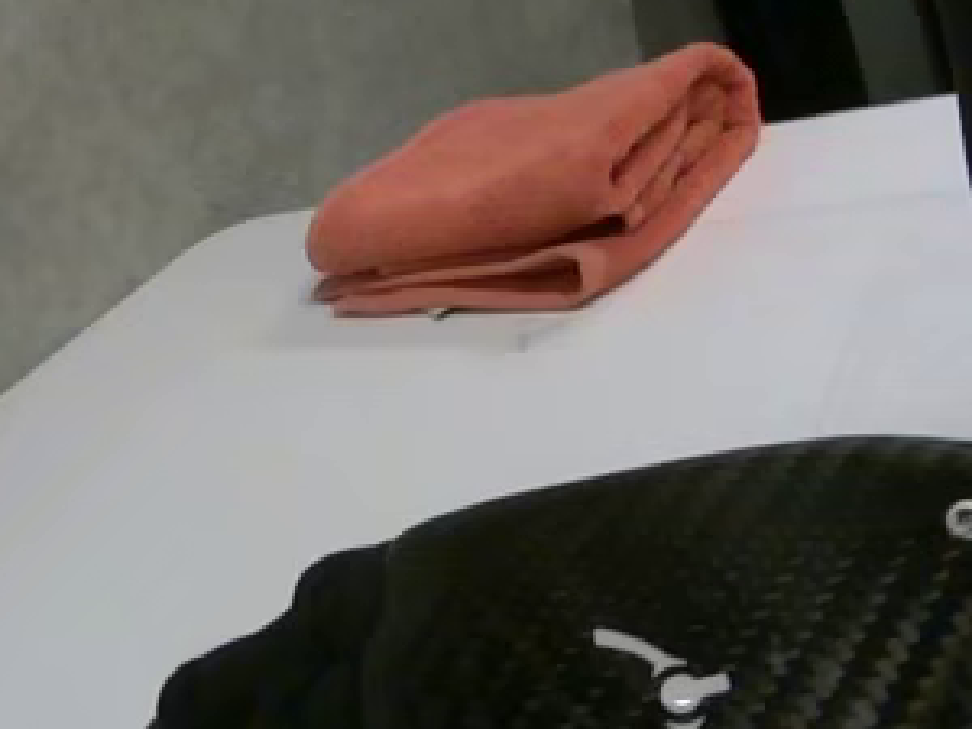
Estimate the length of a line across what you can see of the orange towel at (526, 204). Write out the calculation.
True span ≈ 25.2 cm
Edge pixels: (312, 260), (754, 145)
Apparent span = √((754 − 312)² + (260 − 145)²) = 457 px
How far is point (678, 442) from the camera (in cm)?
47.3
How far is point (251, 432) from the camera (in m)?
0.62
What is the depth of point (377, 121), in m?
1.21
